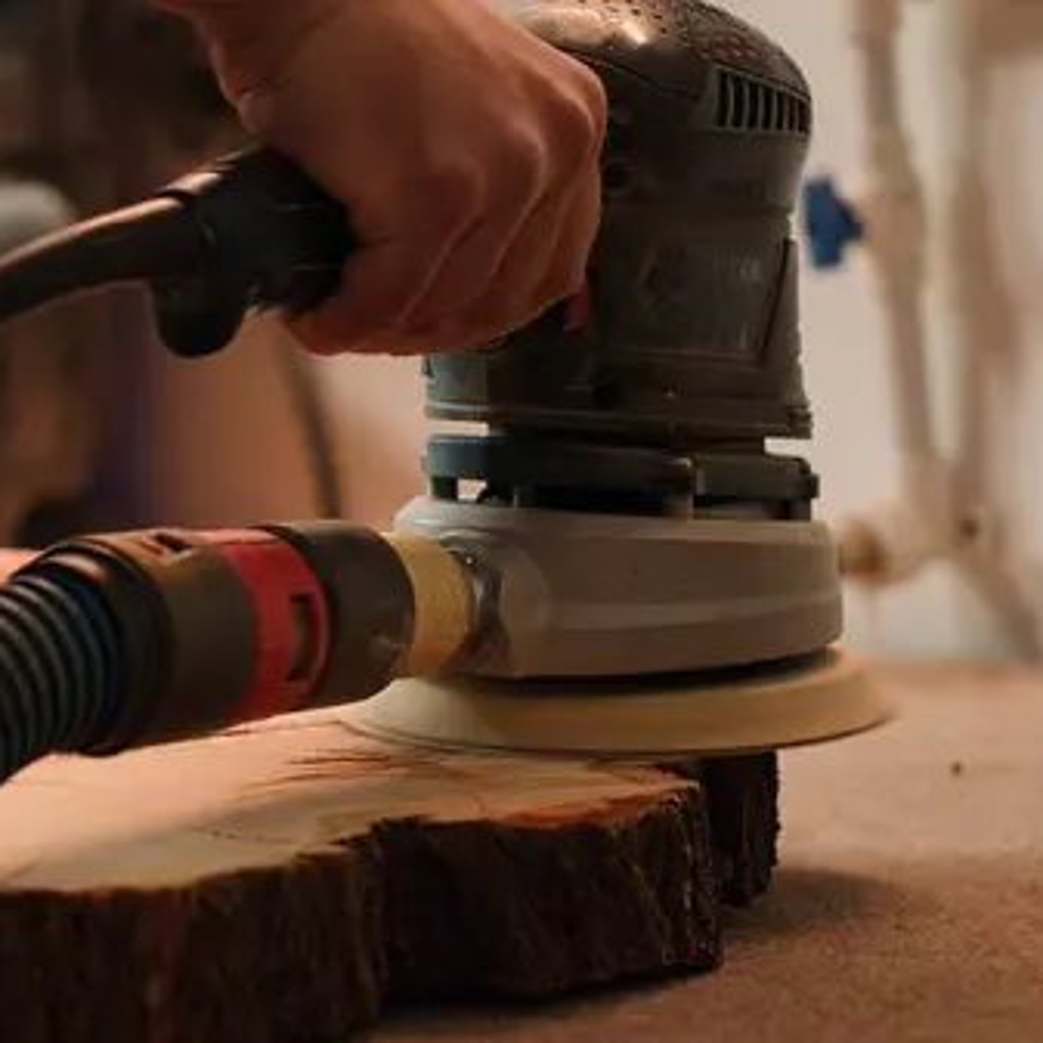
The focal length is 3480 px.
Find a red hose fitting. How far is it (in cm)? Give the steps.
Position in the image: (276, 620)
Edges: (258, 530), (292, 710)
Size in pixels = √((292 − 258)² + (710 − 530)²) = 183 px
Physical size ≈ 4.7 cm
Depth = focal length × physical size / size in pixels = 3480 × 4.7 / 183 = 89.4 cm
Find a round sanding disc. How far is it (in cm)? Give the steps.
Position in the image: (632, 713)
Edges: (348, 719), (886, 707)
Size in pixels = √((886 − 348)² + (719 − 707)²) = 538 px
Physical size ≈ 15.2 cm
Depth = focal length × physical size / size in pixels = 3480 × 15.2 / 538 = 98.3 cm
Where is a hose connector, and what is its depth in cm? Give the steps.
Position in the image: (264, 620)
Edges: (26, 571), (471, 605)
Size in pixels = √((471 − 26)² + (605 − 571)²) = 446 px
Physical size ≈ 11.4 cm
Depth = focal length × physical size / size in pixels = 3480 × 11.4 / 446 = 89.0 cm
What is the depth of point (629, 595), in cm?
97.7
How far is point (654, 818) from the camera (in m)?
0.91
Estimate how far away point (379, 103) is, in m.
0.86
